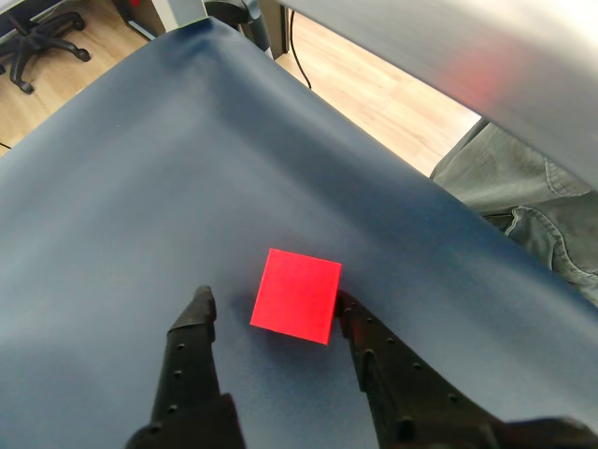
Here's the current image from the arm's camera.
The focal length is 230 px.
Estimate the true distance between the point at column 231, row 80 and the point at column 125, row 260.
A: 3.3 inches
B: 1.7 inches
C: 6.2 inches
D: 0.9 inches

C

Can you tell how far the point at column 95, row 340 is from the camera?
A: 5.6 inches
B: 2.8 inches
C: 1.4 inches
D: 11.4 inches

A

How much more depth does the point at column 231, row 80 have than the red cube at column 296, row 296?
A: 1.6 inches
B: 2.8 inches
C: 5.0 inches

B

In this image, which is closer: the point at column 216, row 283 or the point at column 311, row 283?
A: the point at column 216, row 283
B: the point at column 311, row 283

B

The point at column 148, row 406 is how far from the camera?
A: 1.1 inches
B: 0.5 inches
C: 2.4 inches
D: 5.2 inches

D

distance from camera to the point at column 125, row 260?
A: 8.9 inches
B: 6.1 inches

B

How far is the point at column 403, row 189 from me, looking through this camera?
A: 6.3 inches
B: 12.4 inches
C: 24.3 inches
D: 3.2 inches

A

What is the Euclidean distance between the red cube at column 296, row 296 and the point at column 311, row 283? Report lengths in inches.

0.4 inches

